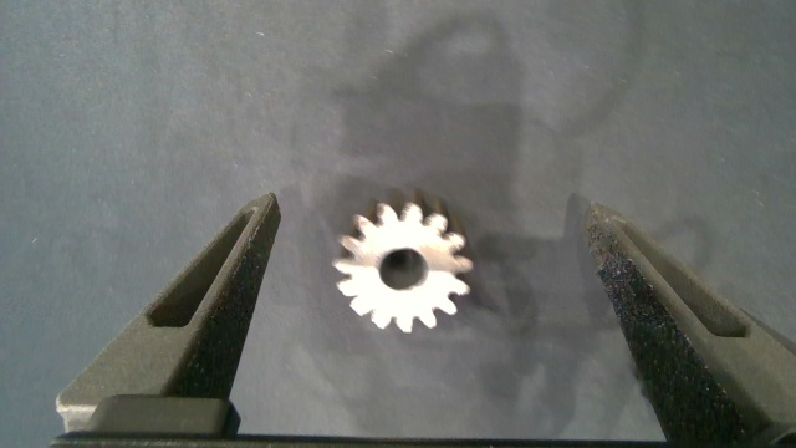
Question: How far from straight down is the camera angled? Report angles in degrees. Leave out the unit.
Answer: 17

